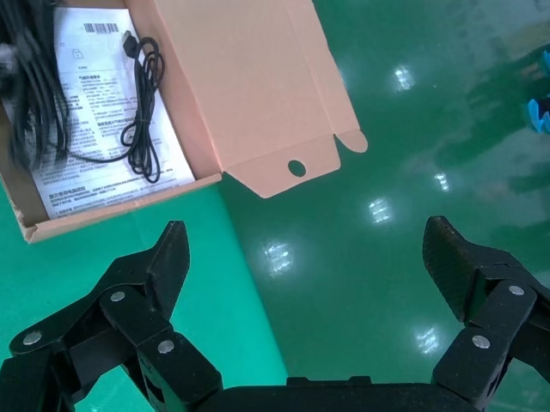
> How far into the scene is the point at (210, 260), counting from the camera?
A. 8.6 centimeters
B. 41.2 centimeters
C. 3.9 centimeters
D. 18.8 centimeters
B. 41.2 centimeters
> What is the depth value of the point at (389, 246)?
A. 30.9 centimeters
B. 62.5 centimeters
B. 62.5 centimeters
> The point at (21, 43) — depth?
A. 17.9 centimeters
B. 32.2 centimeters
B. 32.2 centimeters
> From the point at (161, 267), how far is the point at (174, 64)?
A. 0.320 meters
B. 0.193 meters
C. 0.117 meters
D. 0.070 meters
A. 0.320 meters
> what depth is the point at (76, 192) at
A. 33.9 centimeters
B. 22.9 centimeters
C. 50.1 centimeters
A. 33.9 centimeters
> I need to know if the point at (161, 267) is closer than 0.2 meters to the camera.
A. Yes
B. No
A. Yes
